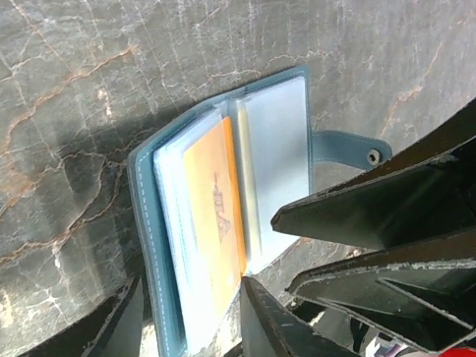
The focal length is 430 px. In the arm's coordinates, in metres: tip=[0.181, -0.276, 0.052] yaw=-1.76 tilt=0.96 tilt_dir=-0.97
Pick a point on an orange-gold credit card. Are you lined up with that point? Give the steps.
Orange-gold credit card: at (208, 155)
Spot straight below the gripper: (155, 275)
Gap right in the image ≈ 0.036 m
Gap up in the image ≈ 0.042 m
Image right, in the arm's axes = (cos(yaw), sin(yaw)) = (cos(-1.76), sin(-1.76)) = (-0.188, -0.982)
Image up, in the arm's axes = (-sin(yaw), cos(yaw)) = (0.982, -0.188)
Move = gap right × image right + gap up × image up = 0.036 × (-0.188, -0.982) + 0.042 × (0.982, -0.188) = (0.034, -0.043) m
New position = tip + move = (0.181, -0.276) + (0.034, -0.043) = (0.215, -0.319) m
Distance to move = √(0.034² + (-0.043)²) = 0.055 m
Lined up (within 0.02 m)? 0.055 ≥ 0.02, so no
